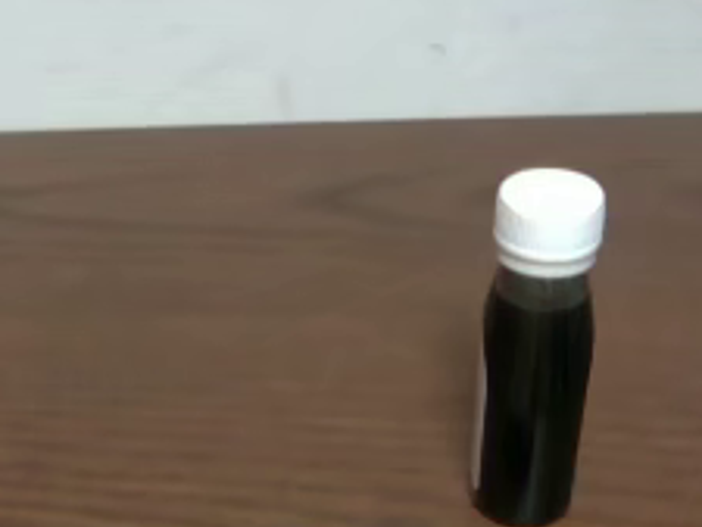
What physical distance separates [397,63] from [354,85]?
2.7cm

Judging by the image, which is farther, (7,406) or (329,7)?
(329,7)

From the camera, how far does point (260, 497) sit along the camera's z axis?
343mm

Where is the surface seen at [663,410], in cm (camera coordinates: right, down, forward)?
(11.3, 5.5, 38.3)

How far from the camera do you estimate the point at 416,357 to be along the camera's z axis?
1.347 feet

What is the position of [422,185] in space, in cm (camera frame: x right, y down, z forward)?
(3.5, -3.9, 53.5)

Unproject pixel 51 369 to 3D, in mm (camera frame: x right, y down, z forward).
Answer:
(-124, 44, 406)

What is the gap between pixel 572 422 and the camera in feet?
1.039

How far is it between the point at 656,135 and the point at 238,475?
33.8 cm

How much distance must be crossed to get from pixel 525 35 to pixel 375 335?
234mm

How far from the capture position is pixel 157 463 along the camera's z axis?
358mm

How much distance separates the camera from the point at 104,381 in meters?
0.398

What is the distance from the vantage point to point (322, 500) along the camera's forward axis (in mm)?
342

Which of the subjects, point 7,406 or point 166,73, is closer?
point 7,406

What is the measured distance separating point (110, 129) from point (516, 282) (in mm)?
374

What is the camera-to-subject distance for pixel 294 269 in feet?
1.535

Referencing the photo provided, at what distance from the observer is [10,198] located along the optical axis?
53.4 centimetres

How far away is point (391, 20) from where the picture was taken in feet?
1.878

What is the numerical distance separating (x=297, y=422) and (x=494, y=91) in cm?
28.5

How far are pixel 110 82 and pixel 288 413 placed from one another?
0.287 m
